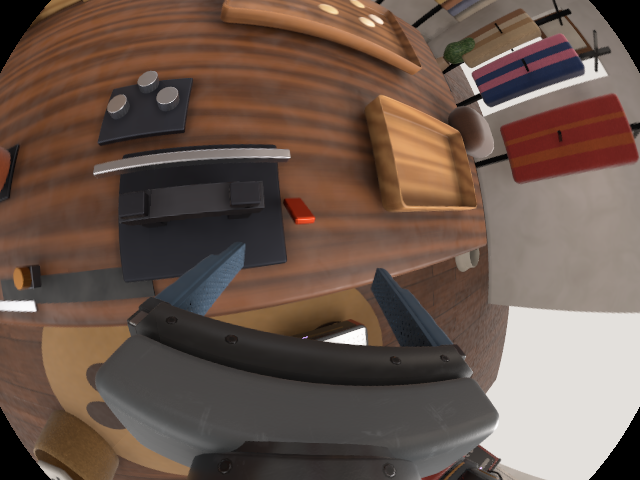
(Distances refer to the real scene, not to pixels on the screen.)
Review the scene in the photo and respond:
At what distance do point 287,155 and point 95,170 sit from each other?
0.181m

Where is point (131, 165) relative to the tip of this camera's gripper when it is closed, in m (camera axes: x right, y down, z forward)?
(-0.146, -0.088, -0.082)

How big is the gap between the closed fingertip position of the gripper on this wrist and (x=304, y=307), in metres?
0.971

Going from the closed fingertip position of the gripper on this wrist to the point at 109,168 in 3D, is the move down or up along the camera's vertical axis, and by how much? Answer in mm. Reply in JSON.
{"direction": "up", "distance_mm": 86}

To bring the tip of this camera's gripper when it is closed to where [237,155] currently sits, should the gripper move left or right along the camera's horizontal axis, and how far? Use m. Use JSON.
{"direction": "left", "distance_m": 0.061}

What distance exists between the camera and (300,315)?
1.104m

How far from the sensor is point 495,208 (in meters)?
2.073

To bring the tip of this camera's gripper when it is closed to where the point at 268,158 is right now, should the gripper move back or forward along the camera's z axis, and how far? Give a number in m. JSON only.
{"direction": "back", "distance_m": 0.026}

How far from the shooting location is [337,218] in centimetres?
32.8

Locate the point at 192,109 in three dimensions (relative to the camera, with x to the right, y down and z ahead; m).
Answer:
(-0.183, -0.187, 0.235)

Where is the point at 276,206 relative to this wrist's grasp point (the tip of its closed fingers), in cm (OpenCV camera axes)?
(-4.6, -7.0, 6.8)

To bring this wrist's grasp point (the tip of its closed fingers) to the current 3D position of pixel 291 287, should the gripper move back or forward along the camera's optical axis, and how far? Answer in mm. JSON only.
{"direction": "forward", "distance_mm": 84}

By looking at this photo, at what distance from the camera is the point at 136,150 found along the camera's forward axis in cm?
20.1

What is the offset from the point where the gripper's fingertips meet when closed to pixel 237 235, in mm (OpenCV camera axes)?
(-90, -32, 44)

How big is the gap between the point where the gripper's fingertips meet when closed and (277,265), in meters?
0.091

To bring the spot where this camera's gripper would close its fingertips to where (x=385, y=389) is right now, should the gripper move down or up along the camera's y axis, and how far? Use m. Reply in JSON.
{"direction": "down", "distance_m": 0.019}

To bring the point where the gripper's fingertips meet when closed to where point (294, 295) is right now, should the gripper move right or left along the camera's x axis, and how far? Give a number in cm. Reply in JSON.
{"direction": "left", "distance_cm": 2.5}

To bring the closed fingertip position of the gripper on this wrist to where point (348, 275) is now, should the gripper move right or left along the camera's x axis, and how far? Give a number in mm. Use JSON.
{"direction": "right", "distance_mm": 54}
